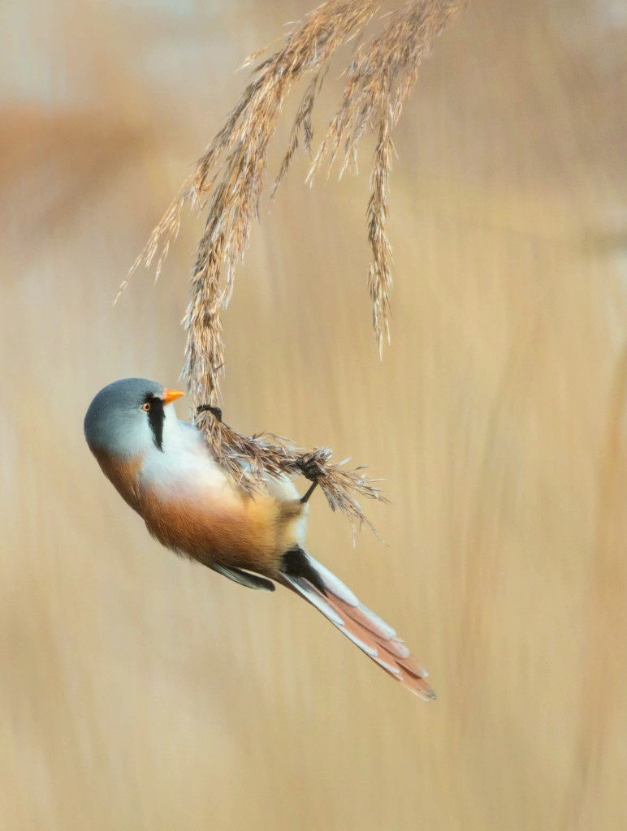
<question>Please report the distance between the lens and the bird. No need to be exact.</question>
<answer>Approximately 0.38 m</answer>
